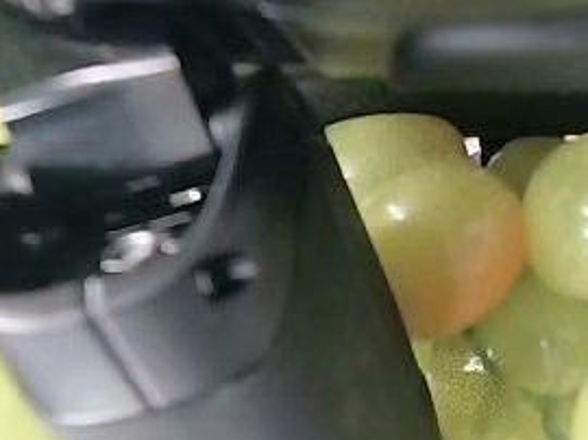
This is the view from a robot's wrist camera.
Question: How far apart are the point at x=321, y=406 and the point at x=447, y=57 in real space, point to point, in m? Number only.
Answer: 0.033

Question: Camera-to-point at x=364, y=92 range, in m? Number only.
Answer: 0.095

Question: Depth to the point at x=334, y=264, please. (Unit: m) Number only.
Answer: 0.062

